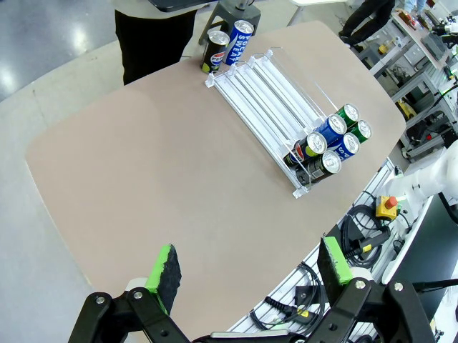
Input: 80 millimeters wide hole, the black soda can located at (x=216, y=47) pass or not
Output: Yes
